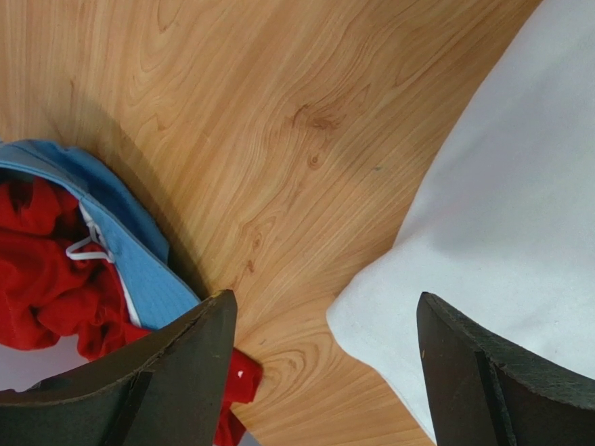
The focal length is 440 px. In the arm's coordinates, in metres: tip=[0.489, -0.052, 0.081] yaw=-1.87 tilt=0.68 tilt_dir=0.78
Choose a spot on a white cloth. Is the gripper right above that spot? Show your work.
White cloth: pixel (577, 234)
Going straight down, the gripper lands at: (411, 228)
Offset right in the picture ≈ 0.061 m
Offset up in the picture ≈ 0.018 m
Picture right, in the arm's axes = (cos(yaw), sin(yaw)) = (cos(-1.87), sin(-1.87)) = (-0.295, -0.956)
Picture up, in the arm's axes = (-sin(yaw), cos(yaw)) = (0.956, -0.295)
Move = offset right · picture right + offset up · picture up = 0.061 · (-0.295, -0.956) + 0.018 · (0.956, -0.295) = (-0.001, -0.064) m
New position = tip + move = (0.489, -0.052) + (-0.001, -0.064) = (0.488, -0.116) m
Distance to move = √((-0.001)² + (-0.064)²) = 0.064 m
Lined up (within 0.02 m)? 0.064 ≥ 0.02, so no
